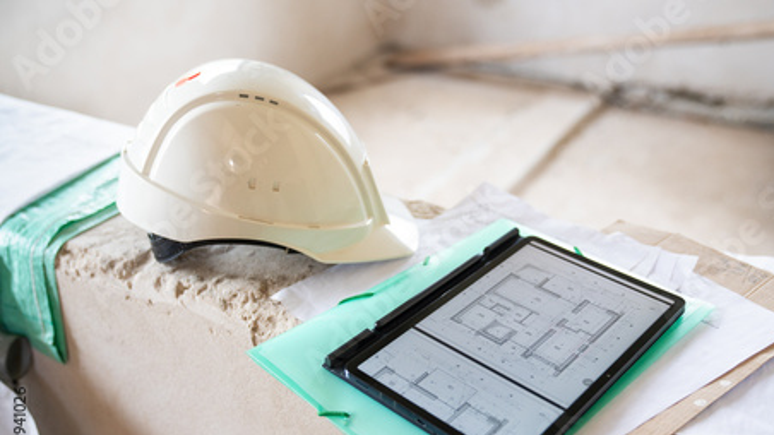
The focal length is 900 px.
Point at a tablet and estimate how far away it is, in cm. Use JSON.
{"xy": [509, 350], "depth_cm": 81.4}
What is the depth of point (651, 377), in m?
0.801
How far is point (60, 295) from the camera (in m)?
1.107
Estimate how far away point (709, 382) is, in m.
0.794
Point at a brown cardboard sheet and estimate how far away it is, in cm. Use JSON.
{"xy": [694, 403], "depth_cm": 77.7}
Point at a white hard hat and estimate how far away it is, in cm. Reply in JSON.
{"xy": [257, 170], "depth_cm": 88.3}
